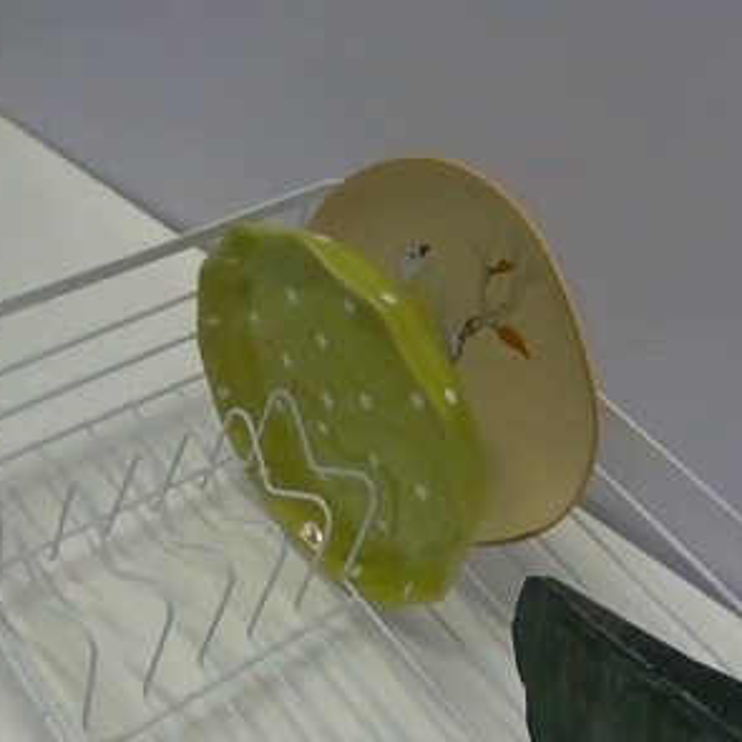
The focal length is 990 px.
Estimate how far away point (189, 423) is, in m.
0.589
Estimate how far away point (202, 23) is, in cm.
57.0
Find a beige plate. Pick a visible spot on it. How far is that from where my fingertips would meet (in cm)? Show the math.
Where the fingertips would meet: pixel (229, 598), depth ≈ 14.9 cm
Beige plate: pixel (526, 318), depth ≈ 44.5 cm
Forward = object depth − fingertip depth = 44.5 − 14.9 = 29.6 cm
Right of the fingertips ≈ 12.3 cm
Down from the fingertips ≈ -8.9 cm
Straight-line distance = √(forward² + right² + down²) = √(29.6² + 12.3² + (-8.9)²) = 33.3 cm
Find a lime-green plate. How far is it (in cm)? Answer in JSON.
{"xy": [358, 416], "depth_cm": 44.8}
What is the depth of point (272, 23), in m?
0.537
